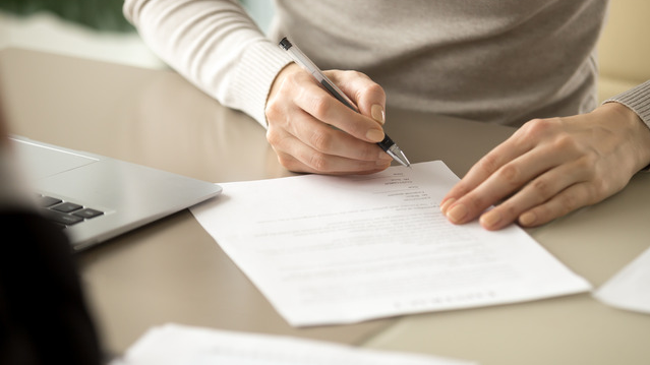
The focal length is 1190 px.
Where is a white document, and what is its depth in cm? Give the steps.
Location: (374, 247)
Endpoints: (200, 223), (588, 284)
Size in the image = √((588 - 200)² + (284 - 223)²) = 393 px
Physical size ≈ 27.9 cm
Distance from the camera = focal length · physical size / size in the image = 1190 · 27.9 / 393 = 84.5 cm
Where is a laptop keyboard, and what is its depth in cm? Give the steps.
Location: (65, 211)
Endpoints: (41, 206), (104, 213)
Size in the image = √((104 - 41)² + (213 - 206)²) = 63 px
Physical size ≈ 4.6 cm
Distance from the camera = focal length · physical size / size in the image = 1190 · 4.6 / 63 = 86.9 cm
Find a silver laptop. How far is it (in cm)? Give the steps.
Location: (103, 191)
Endpoints: (23, 173), (219, 193)
Size in the image = √((219 - 23)² + (193 - 173)²) = 197 px
Physical size ≈ 15.0 cm
Distance from the camera = focal length · physical size / size in the image = 1190 · 15.0 / 197 = 90.6 cm
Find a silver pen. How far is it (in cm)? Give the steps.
Location: (339, 96)
Endpoints: (282, 39), (410, 166)
Size in the image = √((410 - 282)² + (166 - 39)²) = 180 px
Physical size ≈ 15.4 cm
Distance from the camera = focal length · physical size / size in the image = 1190 · 15.4 / 180 = 101.8 cm
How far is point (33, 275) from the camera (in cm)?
56.9
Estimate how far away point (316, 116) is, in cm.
96.7
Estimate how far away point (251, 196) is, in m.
0.926
